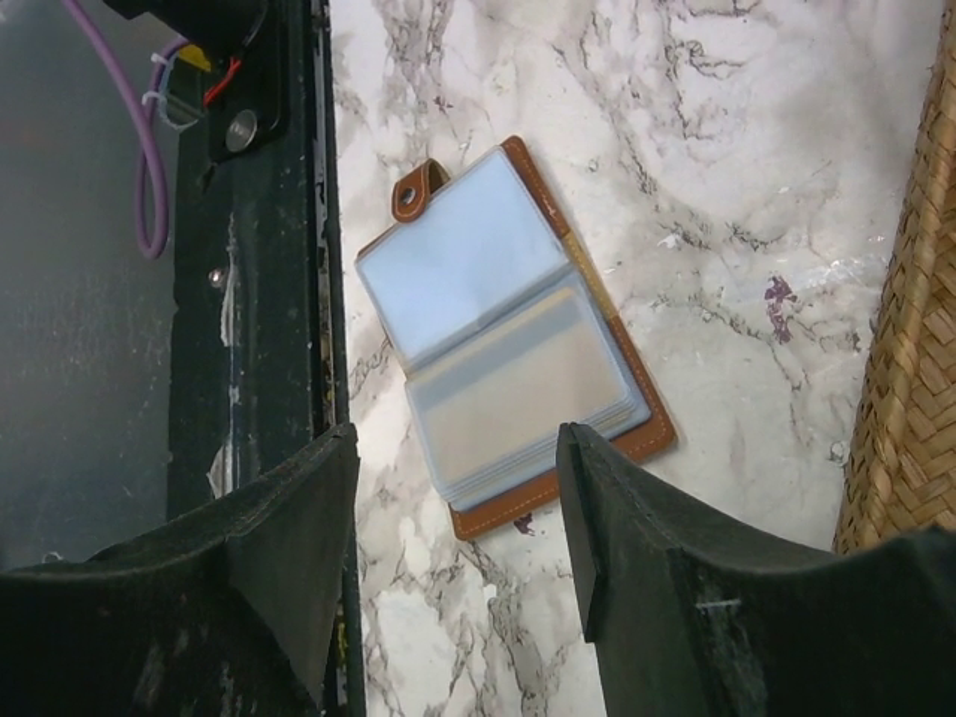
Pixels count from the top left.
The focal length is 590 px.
> How far are you from the card holder at (416, 190)? Measure from the fingertips.
16.2 centimetres
